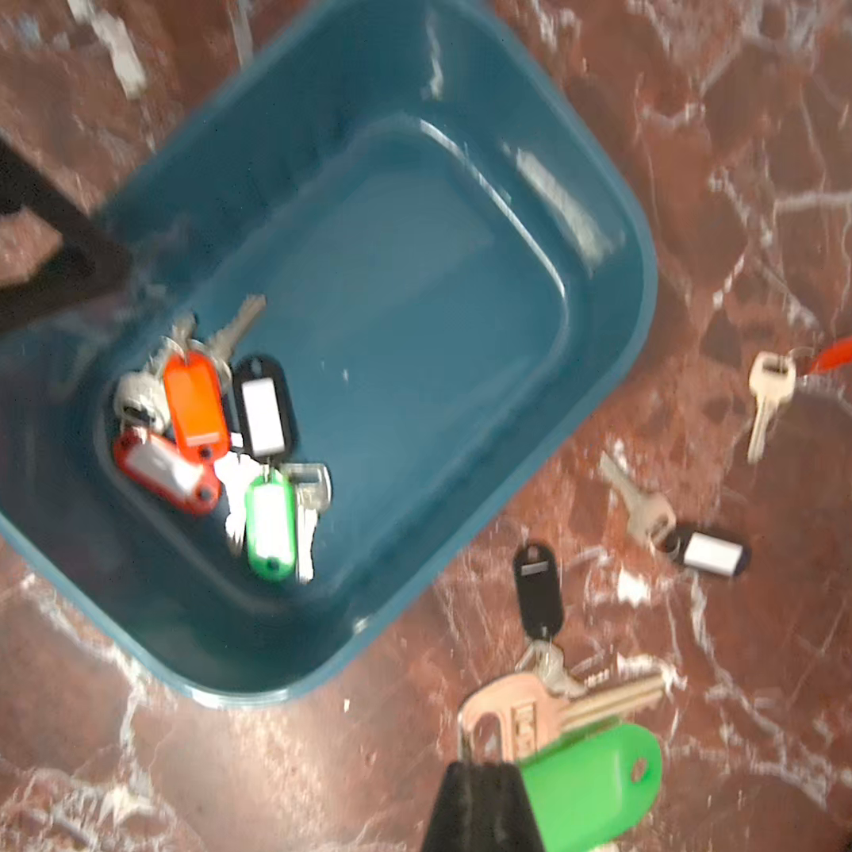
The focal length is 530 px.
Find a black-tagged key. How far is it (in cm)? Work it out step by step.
Location: (534, 566)
Opposite edges: (532, 541), (545, 640)
Size in the image = sqrt((545 - 532)**2 + (640 - 541)**2) = 100 px
Actual size ~ 4.9 cm
Distance = focal length * actual size / size in the image = 530 * 4.9 / 100 = 26.0 cm
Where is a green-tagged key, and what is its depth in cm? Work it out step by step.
Location: (270, 493)
Opposite edges: (271, 469), (271, 581)
Size in the image = 581 - 469 = 112 px
Actual size ~ 5.0 cm
Distance = focal length * actual size / size in the image = 530 * 5.0 / 112 = 23.7 cm
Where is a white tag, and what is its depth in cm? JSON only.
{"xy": [259, 398], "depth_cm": 24.7}
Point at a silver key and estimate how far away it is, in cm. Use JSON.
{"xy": [773, 374], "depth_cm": 28.5}
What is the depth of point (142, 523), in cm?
24.7
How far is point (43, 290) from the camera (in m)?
0.162
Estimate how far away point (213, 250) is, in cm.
23.6
